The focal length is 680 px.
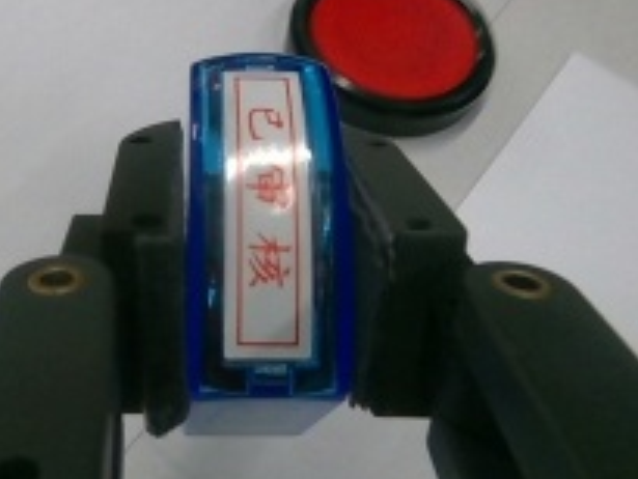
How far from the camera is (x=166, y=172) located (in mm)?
98

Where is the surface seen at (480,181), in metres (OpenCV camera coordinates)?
(0.049, -0.018, 0.224)

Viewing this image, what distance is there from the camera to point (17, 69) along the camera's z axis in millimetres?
209

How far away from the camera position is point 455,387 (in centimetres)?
8.7

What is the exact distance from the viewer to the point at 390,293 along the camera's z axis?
90 millimetres

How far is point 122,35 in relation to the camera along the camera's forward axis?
0.224m

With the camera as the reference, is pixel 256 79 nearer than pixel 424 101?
Yes

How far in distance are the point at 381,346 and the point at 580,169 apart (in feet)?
0.534

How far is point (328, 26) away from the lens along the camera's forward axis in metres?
0.227

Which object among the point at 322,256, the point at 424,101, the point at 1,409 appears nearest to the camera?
the point at 1,409

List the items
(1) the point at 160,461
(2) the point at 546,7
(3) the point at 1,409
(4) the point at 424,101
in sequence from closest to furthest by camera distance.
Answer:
1. (3) the point at 1,409
2. (1) the point at 160,461
3. (4) the point at 424,101
4. (2) the point at 546,7

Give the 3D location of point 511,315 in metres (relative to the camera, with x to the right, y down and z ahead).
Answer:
(0.021, 0.009, 0.080)

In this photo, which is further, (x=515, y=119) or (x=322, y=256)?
(x=515, y=119)

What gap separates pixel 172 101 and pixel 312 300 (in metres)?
0.138

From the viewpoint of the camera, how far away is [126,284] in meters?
0.086

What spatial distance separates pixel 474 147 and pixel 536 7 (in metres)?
0.075

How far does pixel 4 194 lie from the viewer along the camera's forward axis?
7.37 inches

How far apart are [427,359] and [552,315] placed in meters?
0.020

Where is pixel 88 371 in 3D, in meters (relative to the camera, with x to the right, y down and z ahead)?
(-0.022, 0.013, 0.062)

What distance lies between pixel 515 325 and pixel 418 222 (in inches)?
0.79

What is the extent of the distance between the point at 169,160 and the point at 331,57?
0.130 metres

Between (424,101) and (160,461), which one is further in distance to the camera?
(424,101)

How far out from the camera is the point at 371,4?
23.5cm
